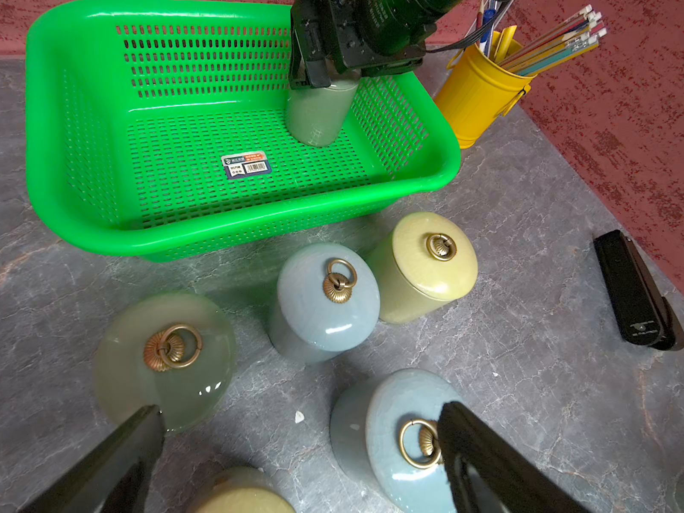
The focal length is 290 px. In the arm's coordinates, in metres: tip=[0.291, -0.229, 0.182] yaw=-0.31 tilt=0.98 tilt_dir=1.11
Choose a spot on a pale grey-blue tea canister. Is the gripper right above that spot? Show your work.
Pale grey-blue tea canister: pixel (328, 300)
Where the gripper would land: (256, 420)
Offset right in the picture ~ 0.037 m
Offset up in the picture ~ 0.069 m
Picture right, in the arm's axes = (cos(yaw), sin(yaw)) = (cos(-0.31), sin(-0.31)) = (0.952, -0.305)
Picture up, in the arm's axes = (-sin(yaw), cos(yaw)) = (0.305, 0.952)
Move = offset right * picture right + offset up * picture up = 0.037 * (0.952, -0.305) + 0.069 * (0.305, 0.952) = (0.056, 0.054) m
Target = tip + move = (0.291, -0.229) + (0.056, 0.054) = (0.347, -0.175) m
Distance to move = sqrt(0.056**2 + 0.054**2) = 0.078 m
Lined up (within 0.02 m)? 0.078 >= 0.02, so no
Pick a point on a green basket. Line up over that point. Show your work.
Green basket: pixel (157, 82)
Where the gripper would land: (256, 420)
Offset right in the picture ~ -0.142 m
Offset up in the picture ~ 0.327 m
Picture right, in the arm's axes = (cos(yaw), sin(yaw)) = (cos(-0.31), sin(-0.31)) = (0.952, -0.305)
Picture up, in the arm's axes = (-sin(yaw), cos(yaw)) = (0.305, 0.952)
Move = offset right * picture right + offset up * picture up = -0.142 * (0.952, -0.305) + 0.327 * (0.305, 0.952) = (-0.035, 0.355) m
Target = tip + move = (0.291, -0.229) + (-0.035, 0.355) = (0.256, 0.126) m
Distance to move = sqrt((-0.035)**2 + 0.355**2) = 0.357 m
Lined up to begin with (within 0.02 m)? 0.357 >= 0.02, so no
